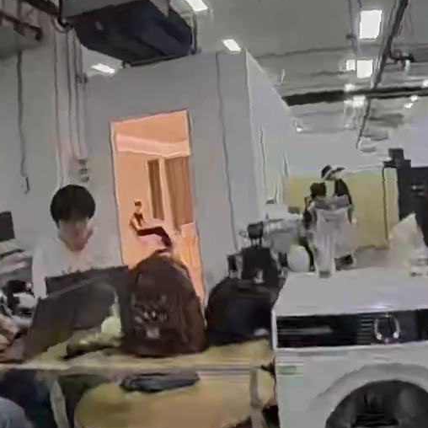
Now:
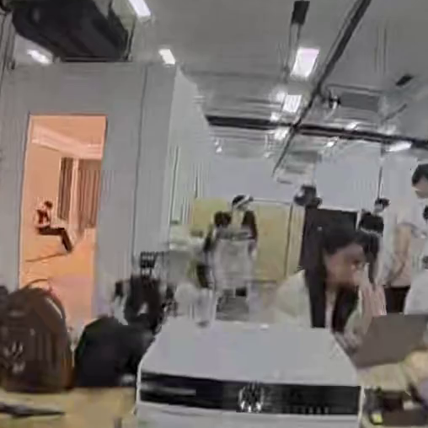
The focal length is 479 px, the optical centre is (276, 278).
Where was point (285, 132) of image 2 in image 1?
[362, 100]
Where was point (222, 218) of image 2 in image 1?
[317, 189]
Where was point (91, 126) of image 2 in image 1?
[172, 124]
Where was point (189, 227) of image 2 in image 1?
[286, 205]
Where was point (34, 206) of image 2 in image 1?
[129, 210]
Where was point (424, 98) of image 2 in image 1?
out of view
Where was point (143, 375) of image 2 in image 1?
[278, 321]
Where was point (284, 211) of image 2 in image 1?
[375, 176]
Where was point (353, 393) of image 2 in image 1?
out of view
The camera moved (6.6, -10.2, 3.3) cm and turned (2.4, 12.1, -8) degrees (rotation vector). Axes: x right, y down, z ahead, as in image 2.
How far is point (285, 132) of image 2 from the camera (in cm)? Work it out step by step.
Same point in image 1: (362, 100)
Lens distortion: too large to triangulate
Estimated depth ≈ 770.9 cm
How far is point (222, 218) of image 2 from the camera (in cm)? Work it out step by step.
Same point in image 1: (317, 189)
Lens distortion: small
With the camera's turn undone = (317, 189) rotated by (-2.4, -12.1, 8) degrees = (226, 209)
Parallax in y = 209 - 218 = -9 px, too small to triangulate
Estimated depth ≈ 571.2 cm
